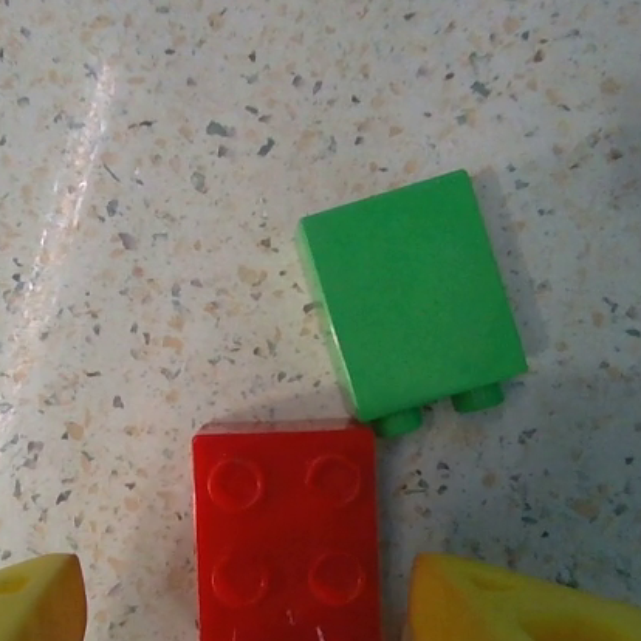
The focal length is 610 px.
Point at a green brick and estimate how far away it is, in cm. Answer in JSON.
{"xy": [409, 301], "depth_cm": 10.8}
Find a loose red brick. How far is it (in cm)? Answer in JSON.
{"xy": [287, 572], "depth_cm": 10.4}
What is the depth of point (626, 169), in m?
0.121
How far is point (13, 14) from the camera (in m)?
0.126
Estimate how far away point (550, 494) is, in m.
0.121
